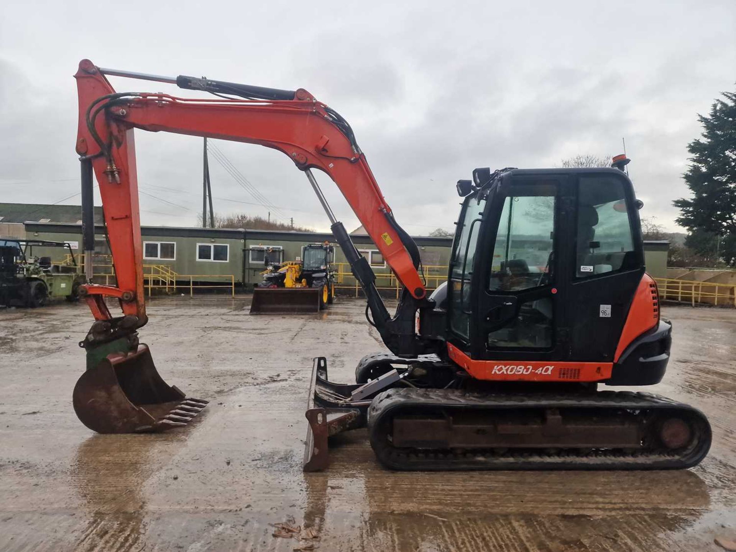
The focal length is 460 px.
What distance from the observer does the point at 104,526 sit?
9.61ft

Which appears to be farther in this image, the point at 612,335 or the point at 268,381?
the point at 268,381

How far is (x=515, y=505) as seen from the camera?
10.6 ft

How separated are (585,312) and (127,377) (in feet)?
14.6

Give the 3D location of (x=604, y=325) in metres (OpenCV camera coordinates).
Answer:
(1.91, 0.40, 3.75)

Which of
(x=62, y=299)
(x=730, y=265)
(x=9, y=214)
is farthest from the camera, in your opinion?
(x=9, y=214)

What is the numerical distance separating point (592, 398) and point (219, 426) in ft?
11.6

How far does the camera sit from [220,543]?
2771 millimetres

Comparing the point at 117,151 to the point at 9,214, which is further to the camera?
the point at 9,214

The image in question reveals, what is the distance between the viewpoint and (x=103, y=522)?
2979 millimetres

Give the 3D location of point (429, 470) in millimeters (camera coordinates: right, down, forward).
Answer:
(492, 1560, 3707)

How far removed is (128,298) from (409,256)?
2.82 m

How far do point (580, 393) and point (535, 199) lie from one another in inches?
66.0

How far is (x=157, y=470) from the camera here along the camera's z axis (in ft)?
12.1

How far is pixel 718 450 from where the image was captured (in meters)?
4.29

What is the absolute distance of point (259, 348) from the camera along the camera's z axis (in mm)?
9188

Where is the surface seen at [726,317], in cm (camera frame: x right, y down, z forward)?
(1310, 152, 1694)

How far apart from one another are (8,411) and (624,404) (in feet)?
20.4

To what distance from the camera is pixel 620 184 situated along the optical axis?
379cm

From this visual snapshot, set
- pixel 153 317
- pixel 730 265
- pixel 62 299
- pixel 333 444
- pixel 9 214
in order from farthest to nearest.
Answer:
1. pixel 9 214
2. pixel 730 265
3. pixel 62 299
4. pixel 153 317
5. pixel 333 444

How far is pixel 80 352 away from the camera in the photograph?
8.56 meters

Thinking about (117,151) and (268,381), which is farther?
(268,381)

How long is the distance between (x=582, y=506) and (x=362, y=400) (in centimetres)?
201
